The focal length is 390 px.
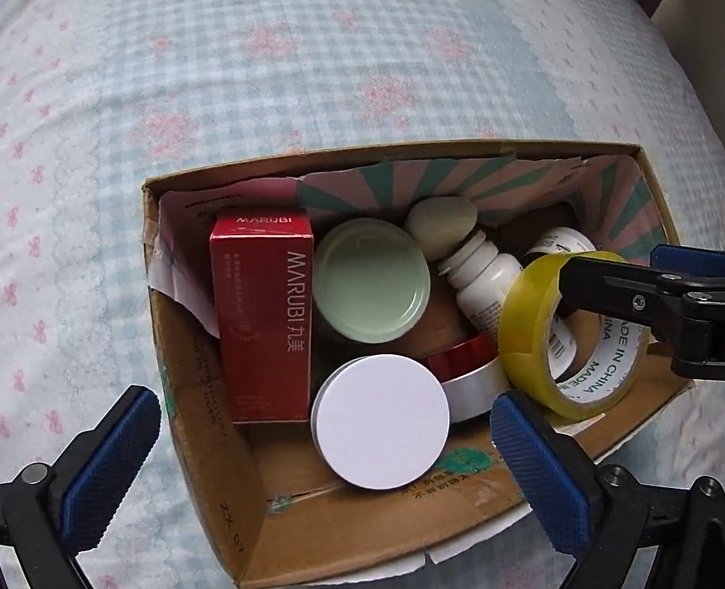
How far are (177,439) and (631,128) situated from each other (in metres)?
0.525

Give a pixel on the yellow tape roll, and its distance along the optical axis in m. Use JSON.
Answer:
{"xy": [571, 336], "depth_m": 0.239}

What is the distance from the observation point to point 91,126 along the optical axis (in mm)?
227

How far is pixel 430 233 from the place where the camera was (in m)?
0.224

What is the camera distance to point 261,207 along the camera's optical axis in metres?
0.173

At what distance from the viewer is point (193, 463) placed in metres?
0.125

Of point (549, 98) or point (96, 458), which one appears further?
point (549, 98)

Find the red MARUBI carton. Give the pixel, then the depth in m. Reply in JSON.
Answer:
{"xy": [263, 323], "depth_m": 0.167}

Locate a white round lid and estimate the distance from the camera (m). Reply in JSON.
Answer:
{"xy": [382, 429], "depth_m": 0.183}

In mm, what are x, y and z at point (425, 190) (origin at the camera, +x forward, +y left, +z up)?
(212, -36, 57)

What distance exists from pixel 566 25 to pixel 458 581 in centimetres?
61.5

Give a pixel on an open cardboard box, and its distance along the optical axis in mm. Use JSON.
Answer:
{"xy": [225, 502], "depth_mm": 138}

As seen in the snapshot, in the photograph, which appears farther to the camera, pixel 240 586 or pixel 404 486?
pixel 404 486

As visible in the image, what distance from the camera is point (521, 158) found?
19.5cm

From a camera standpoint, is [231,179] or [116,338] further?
[116,338]

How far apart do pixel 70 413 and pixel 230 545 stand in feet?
0.495

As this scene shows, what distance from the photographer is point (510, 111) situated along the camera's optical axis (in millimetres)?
314

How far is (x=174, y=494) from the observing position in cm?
20.1

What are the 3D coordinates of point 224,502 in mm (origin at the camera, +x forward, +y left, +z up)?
(137, 54, -85)

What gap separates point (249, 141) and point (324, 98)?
6.8 cm

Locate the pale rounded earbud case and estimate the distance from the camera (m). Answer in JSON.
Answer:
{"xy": [441, 221], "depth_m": 0.223}

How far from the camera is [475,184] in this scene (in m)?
0.217

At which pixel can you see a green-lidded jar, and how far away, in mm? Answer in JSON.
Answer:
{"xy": [370, 288], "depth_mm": 211}
